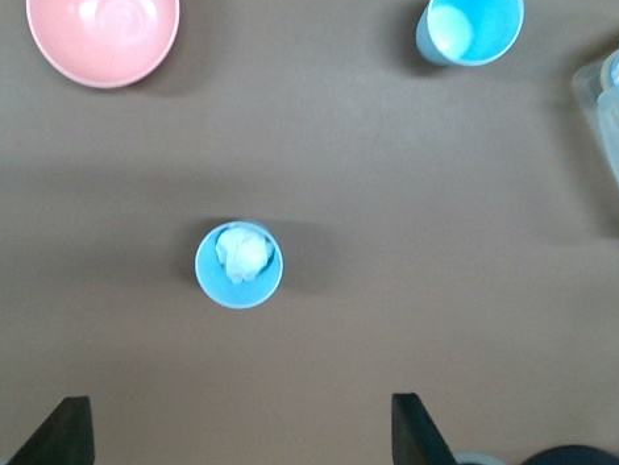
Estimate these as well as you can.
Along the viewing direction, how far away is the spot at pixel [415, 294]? approx. 537 mm
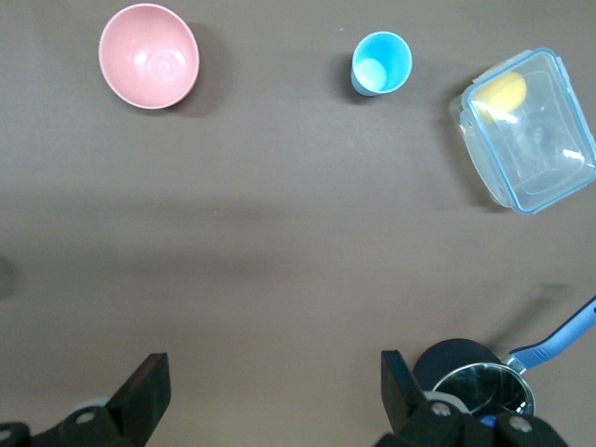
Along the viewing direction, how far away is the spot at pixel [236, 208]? approx. 574 mm
